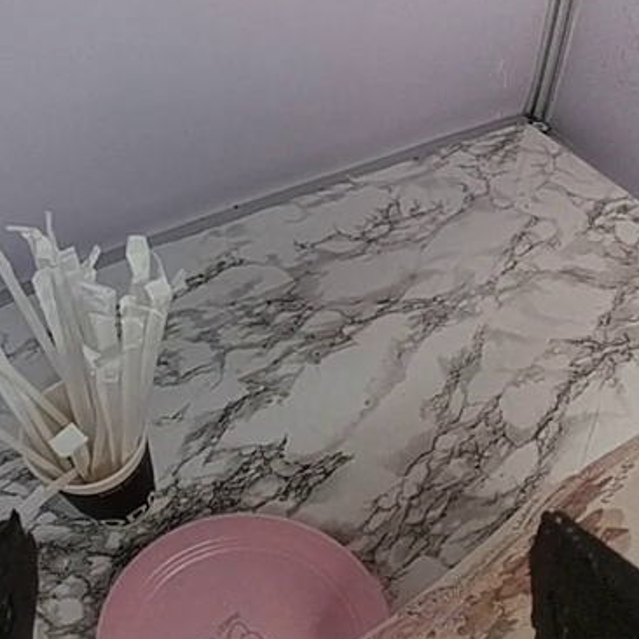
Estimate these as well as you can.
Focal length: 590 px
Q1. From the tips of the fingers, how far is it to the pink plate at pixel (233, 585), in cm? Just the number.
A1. 34.2

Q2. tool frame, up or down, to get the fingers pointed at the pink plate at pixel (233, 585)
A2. down

